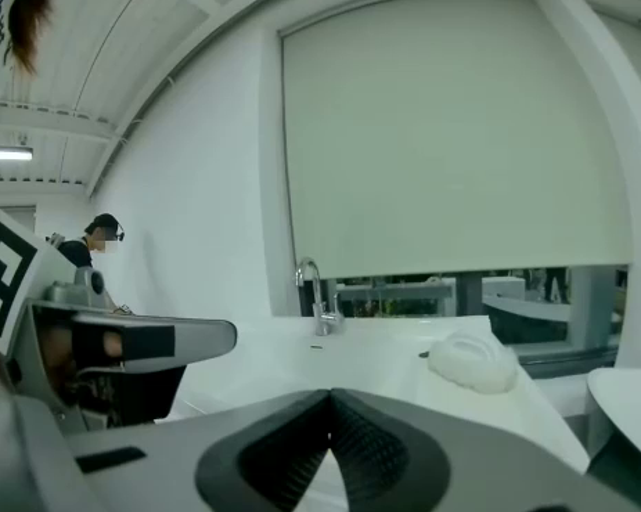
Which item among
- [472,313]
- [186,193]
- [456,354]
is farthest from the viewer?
[186,193]

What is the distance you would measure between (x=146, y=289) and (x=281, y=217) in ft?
4.229

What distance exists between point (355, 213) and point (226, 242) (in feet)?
1.902

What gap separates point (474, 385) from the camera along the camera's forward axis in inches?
10.38

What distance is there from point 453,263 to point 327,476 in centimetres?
74.6

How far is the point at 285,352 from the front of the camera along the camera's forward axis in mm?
589

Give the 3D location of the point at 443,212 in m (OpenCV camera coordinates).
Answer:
(0.449, -0.170, 0.695)

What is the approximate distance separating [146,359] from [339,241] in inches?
31.87

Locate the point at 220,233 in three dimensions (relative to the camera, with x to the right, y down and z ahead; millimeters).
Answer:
(-461, -112, 928)

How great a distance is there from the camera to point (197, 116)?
1.061 m

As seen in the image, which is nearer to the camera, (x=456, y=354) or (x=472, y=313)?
(x=456, y=354)

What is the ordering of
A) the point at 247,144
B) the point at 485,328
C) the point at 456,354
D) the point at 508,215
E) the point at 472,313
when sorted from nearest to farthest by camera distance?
the point at 456,354, the point at 485,328, the point at 508,215, the point at 472,313, the point at 247,144

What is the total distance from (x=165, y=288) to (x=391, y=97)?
5.315 feet

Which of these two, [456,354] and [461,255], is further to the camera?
[461,255]

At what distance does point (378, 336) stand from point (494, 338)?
12.81 inches

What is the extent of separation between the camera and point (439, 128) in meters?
0.689

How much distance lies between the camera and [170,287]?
1151 millimetres

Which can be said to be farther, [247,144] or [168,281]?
[168,281]

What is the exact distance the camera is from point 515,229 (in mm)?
577

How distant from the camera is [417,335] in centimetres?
52.5

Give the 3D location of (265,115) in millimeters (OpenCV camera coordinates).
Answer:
(-261, -660, 889)

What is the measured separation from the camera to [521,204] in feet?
1.853

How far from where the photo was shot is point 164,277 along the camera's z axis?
1.187 metres
